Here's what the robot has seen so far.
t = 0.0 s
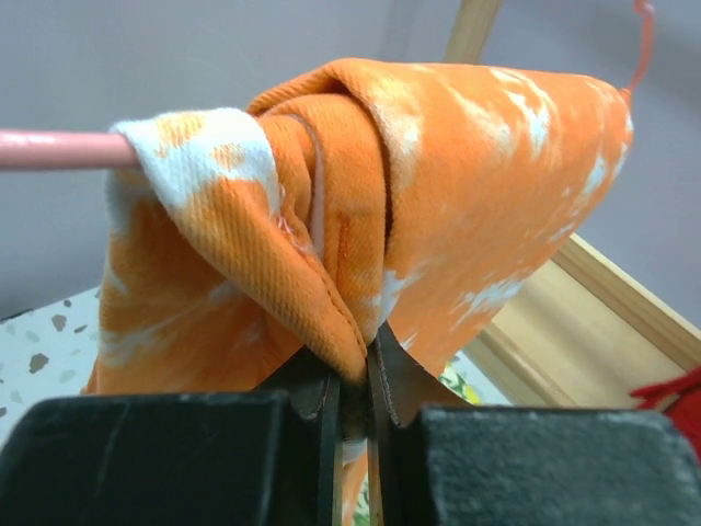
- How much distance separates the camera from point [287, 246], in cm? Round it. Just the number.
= 9
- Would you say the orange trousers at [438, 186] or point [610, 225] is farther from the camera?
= point [610, 225]
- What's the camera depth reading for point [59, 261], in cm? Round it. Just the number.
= 44
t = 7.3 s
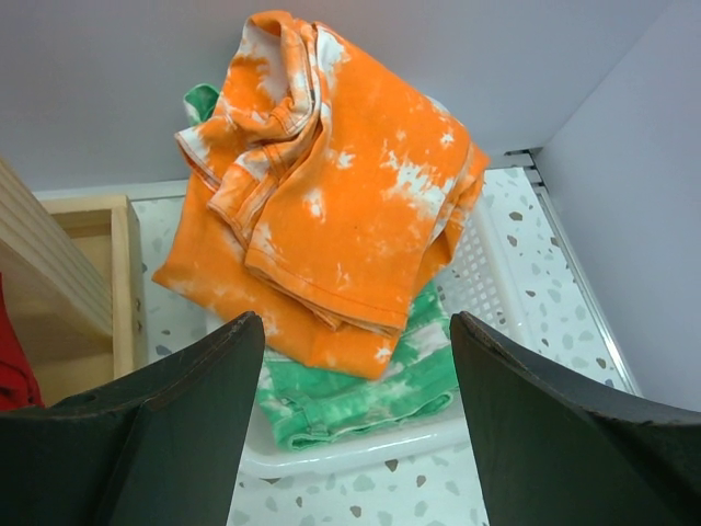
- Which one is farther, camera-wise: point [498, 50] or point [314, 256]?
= point [498, 50]
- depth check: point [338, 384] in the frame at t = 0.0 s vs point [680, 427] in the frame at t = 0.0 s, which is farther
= point [680, 427] in the frame at t = 0.0 s
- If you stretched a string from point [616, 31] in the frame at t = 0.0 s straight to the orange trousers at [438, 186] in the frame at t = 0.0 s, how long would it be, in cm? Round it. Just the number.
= 57
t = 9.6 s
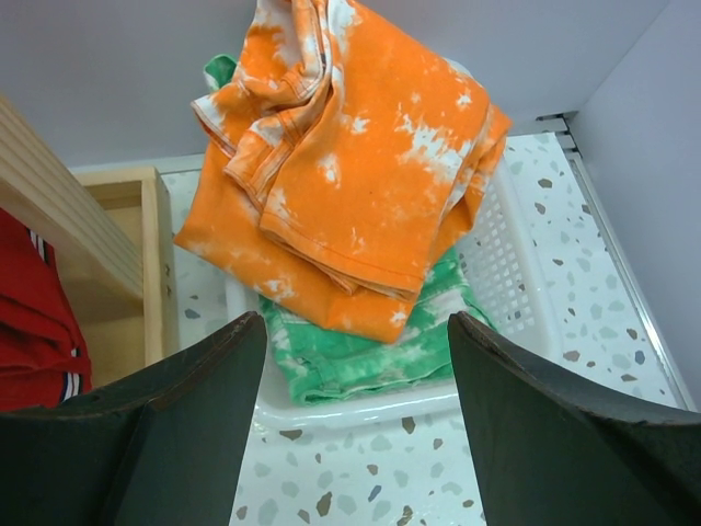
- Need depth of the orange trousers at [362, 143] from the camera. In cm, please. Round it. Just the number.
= 37
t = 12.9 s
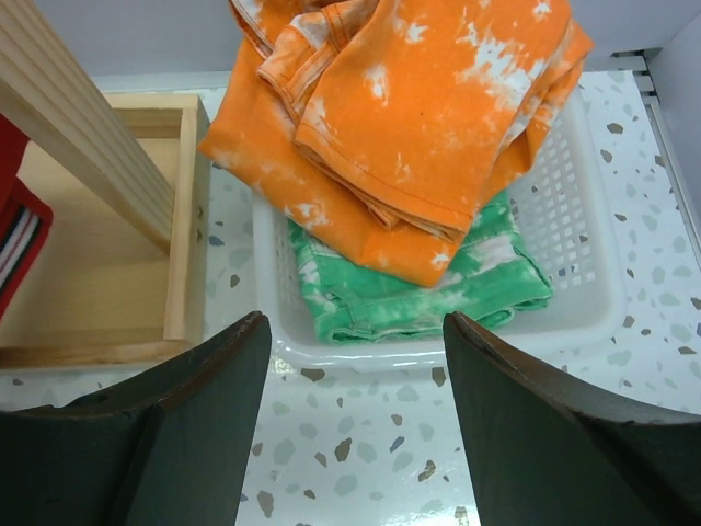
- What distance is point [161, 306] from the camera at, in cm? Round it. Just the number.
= 38
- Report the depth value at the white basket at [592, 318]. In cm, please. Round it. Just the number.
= 31
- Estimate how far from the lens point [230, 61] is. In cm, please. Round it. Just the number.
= 46
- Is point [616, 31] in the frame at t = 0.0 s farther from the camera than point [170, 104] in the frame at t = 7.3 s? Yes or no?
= yes
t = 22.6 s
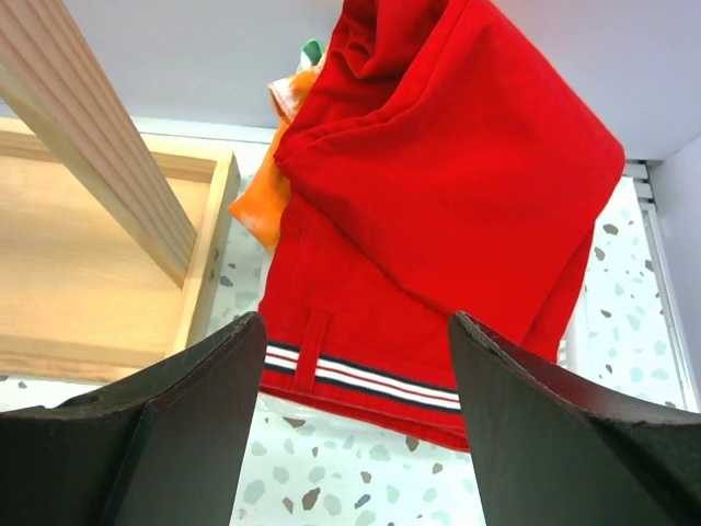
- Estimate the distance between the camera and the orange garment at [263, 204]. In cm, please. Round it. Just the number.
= 31
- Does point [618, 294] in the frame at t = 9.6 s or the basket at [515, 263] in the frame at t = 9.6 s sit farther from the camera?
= point [618, 294] in the frame at t = 9.6 s
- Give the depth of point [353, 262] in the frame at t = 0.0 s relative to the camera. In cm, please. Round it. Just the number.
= 10
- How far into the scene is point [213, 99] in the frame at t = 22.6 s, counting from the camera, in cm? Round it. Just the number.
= 49
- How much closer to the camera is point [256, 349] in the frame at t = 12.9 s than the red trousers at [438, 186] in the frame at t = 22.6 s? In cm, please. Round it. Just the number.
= 18
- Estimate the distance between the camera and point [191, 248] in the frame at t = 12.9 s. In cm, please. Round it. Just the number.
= 35
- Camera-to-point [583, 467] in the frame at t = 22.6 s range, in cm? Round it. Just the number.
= 6
